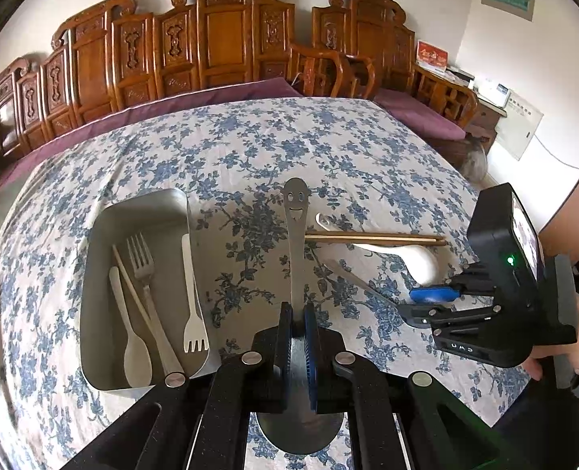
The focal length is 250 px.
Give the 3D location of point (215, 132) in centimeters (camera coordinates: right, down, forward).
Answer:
(-15.1, -21.0, 45.9)

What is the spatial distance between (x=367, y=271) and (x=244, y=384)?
232 millimetres

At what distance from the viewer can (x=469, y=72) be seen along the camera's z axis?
1194 mm

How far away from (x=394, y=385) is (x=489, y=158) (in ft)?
6.618

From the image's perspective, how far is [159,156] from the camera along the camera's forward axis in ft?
1.320

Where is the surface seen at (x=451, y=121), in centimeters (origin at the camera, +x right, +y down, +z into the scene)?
(88.8, -65.1, 104.9)

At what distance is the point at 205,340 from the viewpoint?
0.651 feet

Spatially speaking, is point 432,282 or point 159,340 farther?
point 432,282

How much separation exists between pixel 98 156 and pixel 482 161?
2048 mm

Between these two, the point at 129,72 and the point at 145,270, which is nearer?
the point at 145,270

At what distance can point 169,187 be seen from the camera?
1.128 feet

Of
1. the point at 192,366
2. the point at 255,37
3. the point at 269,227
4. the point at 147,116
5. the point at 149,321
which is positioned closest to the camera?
the point at 192,366

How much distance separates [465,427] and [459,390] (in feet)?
0.727

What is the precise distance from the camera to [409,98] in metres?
1.132

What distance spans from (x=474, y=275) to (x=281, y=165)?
0.318 meters

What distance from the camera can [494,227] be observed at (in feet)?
0.338

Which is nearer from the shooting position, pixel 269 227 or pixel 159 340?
pixel 159 340

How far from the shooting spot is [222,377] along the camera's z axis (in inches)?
2.50

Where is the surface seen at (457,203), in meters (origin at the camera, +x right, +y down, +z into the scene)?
(0.309, -0.063, 0.376)

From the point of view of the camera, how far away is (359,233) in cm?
29.5

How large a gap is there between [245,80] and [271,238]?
1123 millimetres

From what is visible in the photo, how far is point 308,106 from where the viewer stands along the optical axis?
0.581 metres

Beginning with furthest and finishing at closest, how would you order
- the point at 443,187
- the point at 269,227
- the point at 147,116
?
the point at 147,116, the point at 443,187, the point at 269,227
